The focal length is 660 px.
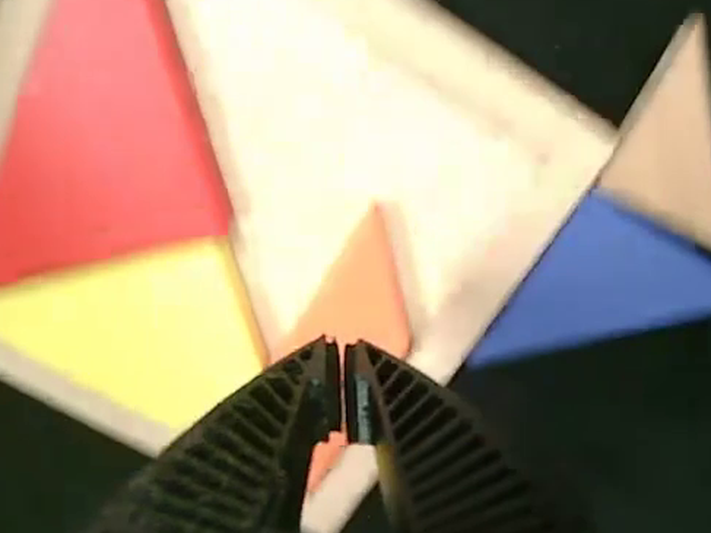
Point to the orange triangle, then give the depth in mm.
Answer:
(358, 291), 155 mm

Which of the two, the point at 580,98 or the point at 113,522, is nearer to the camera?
the point at 113,522

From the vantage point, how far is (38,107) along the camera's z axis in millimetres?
145

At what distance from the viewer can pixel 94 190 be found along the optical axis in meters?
0.15

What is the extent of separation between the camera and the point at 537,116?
0.14 m

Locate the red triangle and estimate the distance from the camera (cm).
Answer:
[98,151], 14.8 cm

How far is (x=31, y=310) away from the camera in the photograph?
165 mm

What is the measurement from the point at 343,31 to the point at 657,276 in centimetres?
8.6

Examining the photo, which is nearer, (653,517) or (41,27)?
(41,27)

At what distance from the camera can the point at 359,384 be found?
118 mm

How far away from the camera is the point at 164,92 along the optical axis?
14.3 cm

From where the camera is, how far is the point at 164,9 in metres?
0.14

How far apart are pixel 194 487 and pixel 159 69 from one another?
8.9 cm

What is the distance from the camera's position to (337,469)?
0.568ft

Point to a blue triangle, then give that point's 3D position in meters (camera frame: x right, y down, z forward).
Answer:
[603, 282], at (0.055, 0.004, 0.145)

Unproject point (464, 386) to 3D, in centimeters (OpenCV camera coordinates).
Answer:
(2.8, 3.0, 16.7)

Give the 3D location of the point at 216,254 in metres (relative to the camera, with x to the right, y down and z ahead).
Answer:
(-0.033, -0.003, 0.158)

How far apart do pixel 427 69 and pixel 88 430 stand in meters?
0.13

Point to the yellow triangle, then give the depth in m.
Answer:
(113, 332), 0.167 m

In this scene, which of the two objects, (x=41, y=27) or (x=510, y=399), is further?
(x=510, y=399)

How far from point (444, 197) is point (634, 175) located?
40 millimetres
